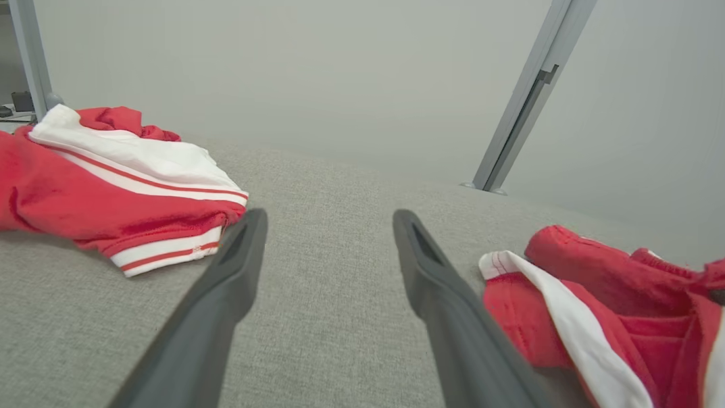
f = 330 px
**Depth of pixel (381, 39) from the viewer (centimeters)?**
59.0

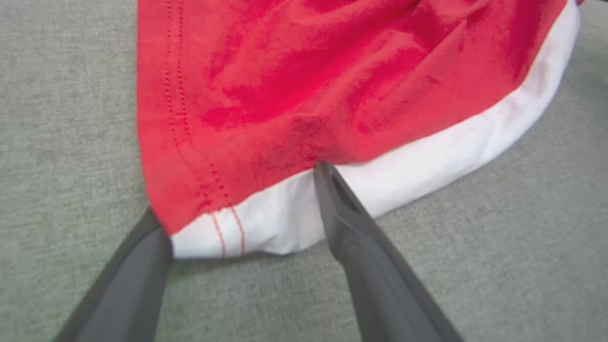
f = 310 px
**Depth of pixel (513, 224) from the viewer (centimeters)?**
14.8

